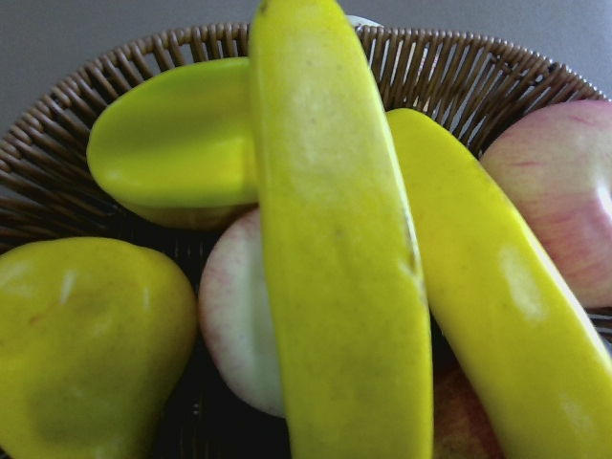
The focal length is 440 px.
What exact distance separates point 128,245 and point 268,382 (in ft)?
0.206

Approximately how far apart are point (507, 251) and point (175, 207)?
106mm

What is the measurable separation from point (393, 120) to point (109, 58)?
0.382 ft

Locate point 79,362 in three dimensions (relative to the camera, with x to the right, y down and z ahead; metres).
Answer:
(-0.061, 0.036, 0.119)

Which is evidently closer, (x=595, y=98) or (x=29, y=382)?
(x=29, y=382)

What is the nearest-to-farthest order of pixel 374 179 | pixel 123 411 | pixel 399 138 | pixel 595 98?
pixel 374 179 < pixel 123 411 < pixel 399 138 < pixel 595 98

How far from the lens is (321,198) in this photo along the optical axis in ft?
0.346

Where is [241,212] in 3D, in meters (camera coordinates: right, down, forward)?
(-0.023, -0.005, 0.153)

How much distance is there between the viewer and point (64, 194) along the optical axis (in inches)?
7.12

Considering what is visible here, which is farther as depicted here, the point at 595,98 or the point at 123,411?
the point at 595,98

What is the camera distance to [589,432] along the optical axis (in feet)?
0.361

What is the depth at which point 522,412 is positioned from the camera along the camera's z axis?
4.66 inches

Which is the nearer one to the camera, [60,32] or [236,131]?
[236,131]

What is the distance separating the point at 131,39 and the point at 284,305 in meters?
0.188

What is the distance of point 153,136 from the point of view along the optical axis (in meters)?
0.150

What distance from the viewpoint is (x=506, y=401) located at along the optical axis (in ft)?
0.399

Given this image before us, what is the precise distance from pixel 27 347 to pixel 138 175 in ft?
0.201

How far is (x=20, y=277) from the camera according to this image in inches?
4.86

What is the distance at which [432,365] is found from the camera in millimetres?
154

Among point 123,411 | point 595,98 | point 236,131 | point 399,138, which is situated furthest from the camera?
point 595,98

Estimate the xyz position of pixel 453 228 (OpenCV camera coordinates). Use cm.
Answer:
(4.6, 0.0, 13.9)

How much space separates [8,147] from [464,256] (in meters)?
0.167

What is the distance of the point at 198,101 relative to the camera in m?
0.149
